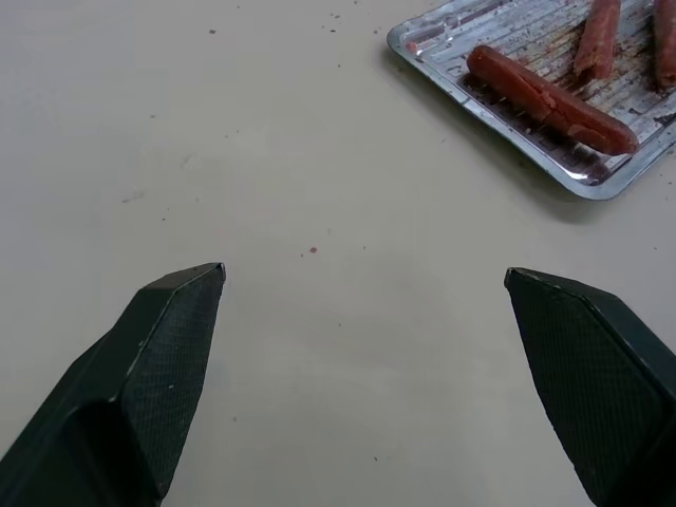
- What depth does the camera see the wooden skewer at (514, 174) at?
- can't see any wooden skewer
- I need the actual distance from the tray at (570, 174) to the spot at pixel (133, 335), not the on-screen one.
- 17.1 centimeters
- Tell me which of the spot at pixel (598, 485) and the sausage at (549, 100) is more distant from the lens.
- the sausage at (549, 100)
- What's the range from the camera to the spot at pixel (331, 393)?
- 11.8 centimeters
